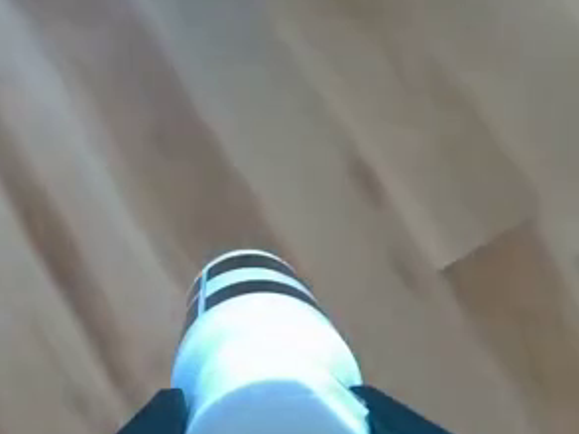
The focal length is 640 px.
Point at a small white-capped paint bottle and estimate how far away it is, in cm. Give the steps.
Location: (266, 373)
Endpoints: (189, 407), (349, 390)
Apparent size = sqrt((349 - 189)^2 + (407 - 390)^2) = 161 px
Real size ≈ 2.3 cm
Distance from the camera = focal length * real size / apparent size = 640 * 2.3 / 161 = 9.1 cm
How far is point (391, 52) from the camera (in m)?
0.247
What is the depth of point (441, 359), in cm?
24.2
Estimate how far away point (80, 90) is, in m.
0.265
